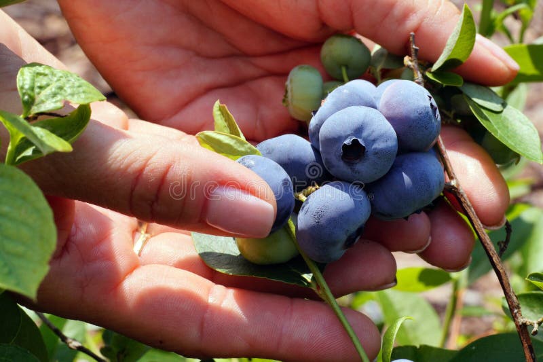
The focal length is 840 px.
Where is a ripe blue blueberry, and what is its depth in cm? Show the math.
Location: (358, 144)
Opposite edges: (324, 123), (391, 165)
Apparent size = √((391 - 324)² + (165 - 123)²) = 79 px
Real size ≈ 1.8 cm
Distance = focal length × real size / apparent size = 840 × 1.8 / 79 = 19.1 cm
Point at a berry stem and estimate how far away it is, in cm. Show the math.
Location: (328, 295)
Opposite edges: (288, 220), (367, 361)
Apparent size = √((367 - 288)² + (361 - 220)²) = 162 px
Real size ≈ 3.7 cm
Distance = focal length × real size / apparent size = 840 × 3.7 / 162 = 19.2 cm
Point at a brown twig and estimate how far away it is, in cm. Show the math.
Location: (489, 255)
Opposite edges: (438, 138), (534, 360)
Apparent size = √((534 - 438)² + (360 - 138)²) = 242 px
Real size ≈ 5.5 cm
Distance = focal length × real size / apparent size = 840 × 5.5 / 242 = 19.1 cm
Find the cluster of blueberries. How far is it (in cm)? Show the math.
Location: (356, 163)
Opposite edges: (272, 228), (435, 106)
Apparent size = √((435 - 272)² + (228 - 106)²) = 204 px
Real size ≈ 4.7 cm
Distance = focal length × real size / apparent size = 840 × 4.7 / 204 = 19.4 cm
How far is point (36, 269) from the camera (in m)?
0.13
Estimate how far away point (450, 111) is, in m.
0.24
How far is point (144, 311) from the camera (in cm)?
20.0
